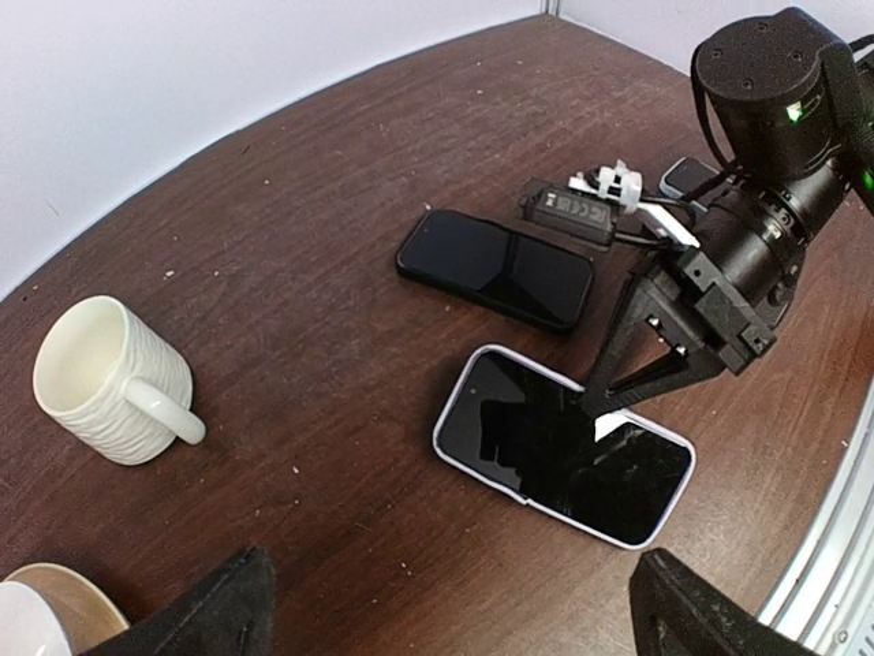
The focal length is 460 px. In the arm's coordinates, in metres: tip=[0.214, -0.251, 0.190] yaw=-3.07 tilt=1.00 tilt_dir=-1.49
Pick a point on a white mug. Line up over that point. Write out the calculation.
White mug: at (111, 381)
Spot straight below the gripper: (459, 595)
Offset right in the picture: about -0.209 m
Offset up in the picture: about 0.095 m
Picture right, in the arm's axes = (cos(yaw), sin(yaw)) = (cos(-3.07), sin(-3.07)) = (-0.997, -0.072)
Picture up, in the arm's axes = (-sin(yaw), cos(yaw)) = (0.072, -0.997)
Move = offset right * picture right + offset up * picture up = -0.209 * (-0.997, -0.072) + 0.095 * (0.072, -0.997) = (0.215, -0.080) m
New position = tip + move = (0.214, -0.251) + (0.215, -0.080) = (0.429, -0.331) m
Distance to move = sqrt(0.215^2 + (-0.080)^2) = 0.229 m
Lined up to begin with (within 0.02 m)? 0.229 >= 0.02, so no
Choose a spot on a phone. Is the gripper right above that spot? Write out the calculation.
Phone: at (608, 474)
Spot straight below the gripper: (459, 595)
Offset right in the picture: about 0.093 m
Offset up in the picture: about 0.070 m
Picture right, in the arm's axes = (cos(yaw), sin(yaw)) = (cos(-3.07), sin(-3.07)) = (-0.997, -0.072)
Picture up, in the arm's axes = (-sin(yaw), cos(yaw)) = (0.072, -0.997)
Move = offset right * picture right + offset up * picture up = 0.093 * (-0.997, -0.072) + 0.070 * (0.072, -0.997) = (-0.088, -0.076) m
New position = tip + move = (0.214, -0.251) + (-0.088, -0.076) = (0.126, -0.327) m
Distance to move = sqrt((-0.088)^2 + (-0.076)^2) = 0.116 m
Lined up (within 0.02 m)? 0.116 >= 0.02, so no
